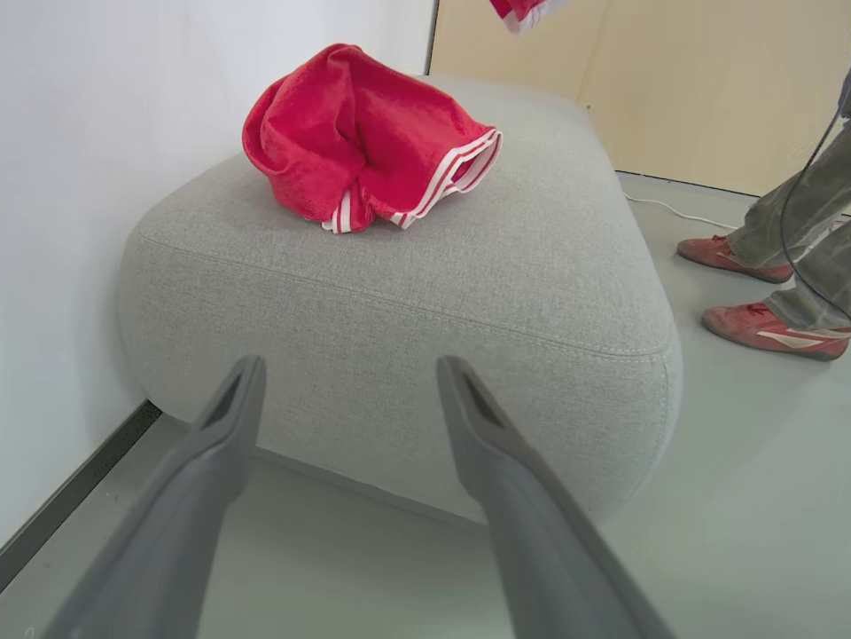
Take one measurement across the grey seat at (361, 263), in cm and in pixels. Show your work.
Real size ≈ 49.4 cm
Opposite edges: (160, 201), (681, 362)
Apparent size = sqrt((681 - 160)^2 + (362 - 201)^2) = 545 px
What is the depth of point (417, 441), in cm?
39.0
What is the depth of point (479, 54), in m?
1.556
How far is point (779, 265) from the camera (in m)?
1.000
